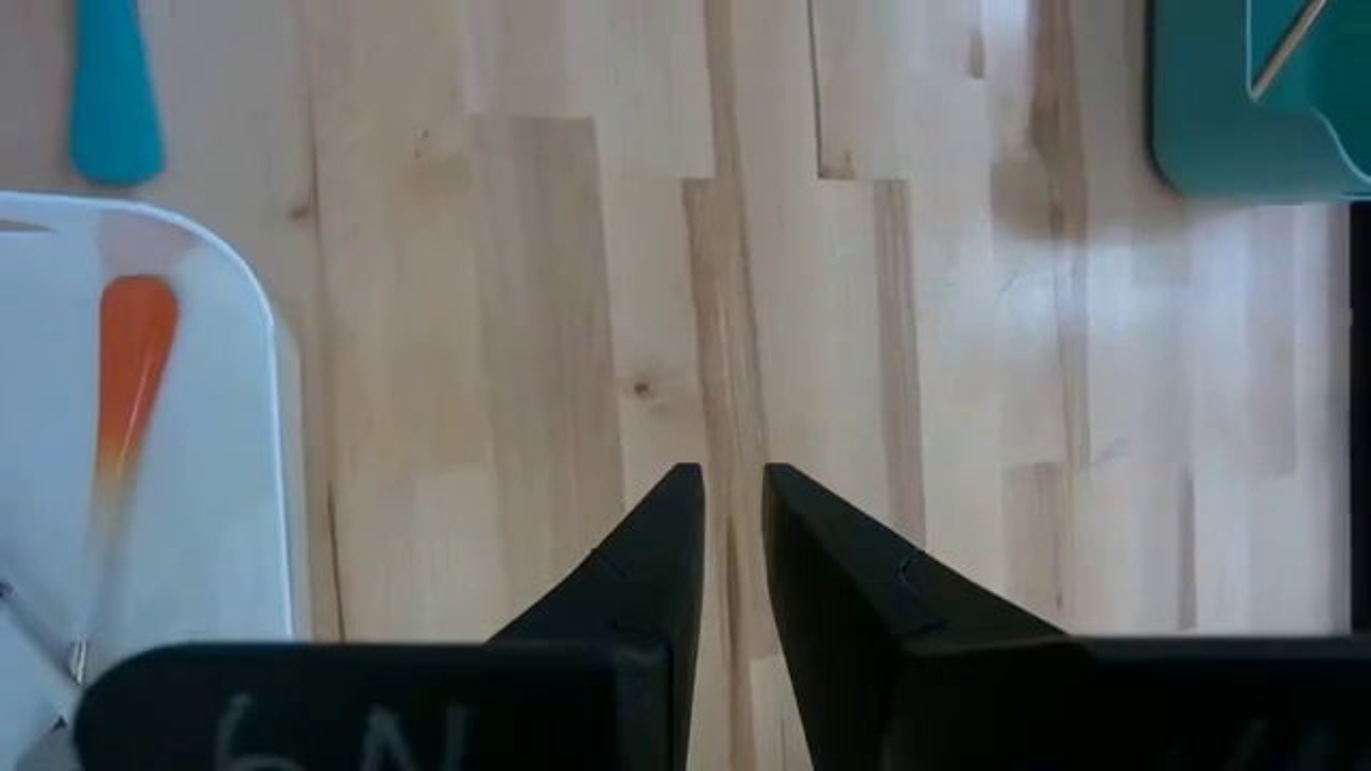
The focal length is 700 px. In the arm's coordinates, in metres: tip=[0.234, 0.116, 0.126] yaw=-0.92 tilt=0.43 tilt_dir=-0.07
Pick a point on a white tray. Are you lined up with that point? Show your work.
White tray: pixel (206, 577)
Going straight down, the gripper lands at: (594, 417)
Gap right in the picture: about -0.115 m
Gap up in the picture: about -0.042 m
Picture right, in the arm's axes = (cos(yaw), sin(yaw)) = (cos(-0.92), sin(-0.92)) = (0.606, -0.796)
Picture up, in the arm's axes = (-sin(yaw), cos(yaw)) = (0.796, 0.606)
Move = gap right * picture right + gap up * picture up = -0.115 * (0.606, -0.796) + (-0.042) * (0.796, 0.606) = (-0.103, 0.066) m
New position = tip + move = (0.234, 0.116) + (-0.103, 0.066) = (0.131, 0.182) m
Distance to move = sqrt((-0.103)^2 + 0.066^2) = 0.122 m
Lined up (within 0.02 m)? 0.122 >= 0.02, so no
